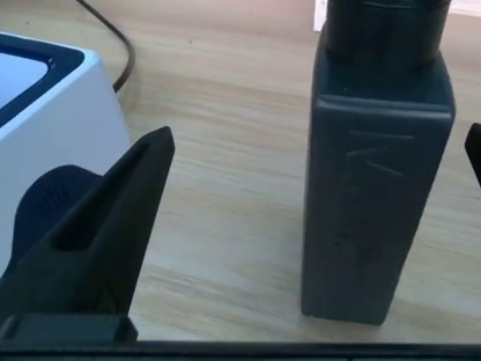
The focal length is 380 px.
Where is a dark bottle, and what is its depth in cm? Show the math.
Pixel: (382, 90)
Endpoints: (312, 127), (448, 136)
Size in pixels = sqrt((448 - 312)^2 + (136 - 127)^2) = 136 px
Physical size ≈ 3.4 cm
Distance = focal length * physical size / size in pixels = 380 * 3.4 / 136 = 9.5 cm
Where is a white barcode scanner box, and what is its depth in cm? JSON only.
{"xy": [24, 118], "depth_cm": 14.9}
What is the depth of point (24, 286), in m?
0.067
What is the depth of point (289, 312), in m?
0.168
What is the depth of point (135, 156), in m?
0.104
